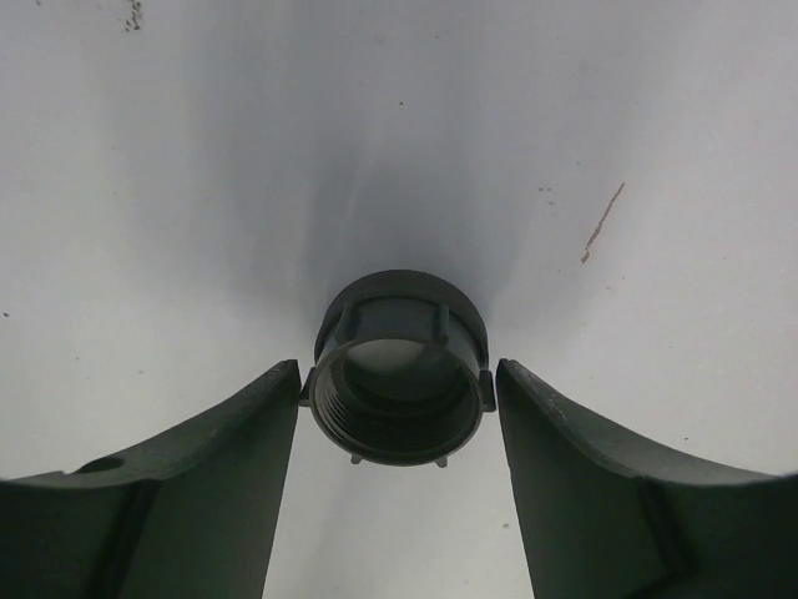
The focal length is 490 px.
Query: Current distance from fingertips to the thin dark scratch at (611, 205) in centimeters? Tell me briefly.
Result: approx 7.7 cm
